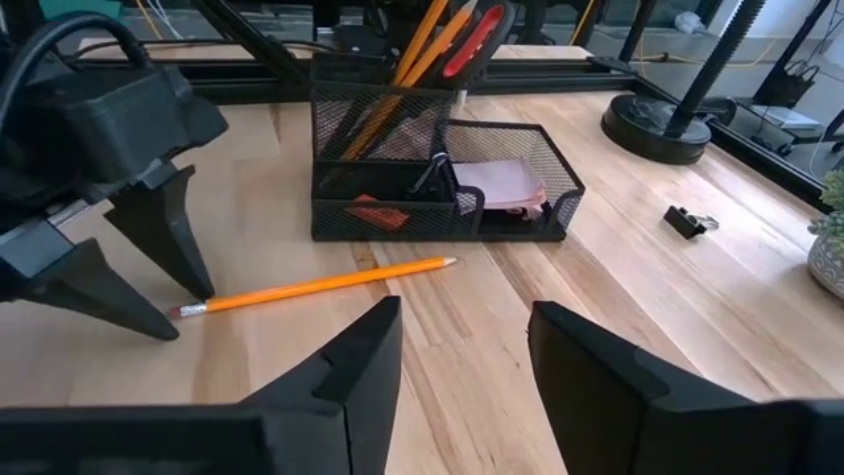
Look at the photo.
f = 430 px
How far must the end effector move forward until its tips are level with the small black binder clip located at (690,224), in centimetres?

27.5 cm

Approach-axis distance from fingertips to the pencil located at (218,304), please. Give it in centimetres.

13.3 cm

How far forward until the jaws are level with the organizer located at (373,205), in centimetres?

19.5 cm

What is the lateral distance, with direction, from the gripper tips to the pencil located at (218,304), in centimetres?

Left by 14.0 cm

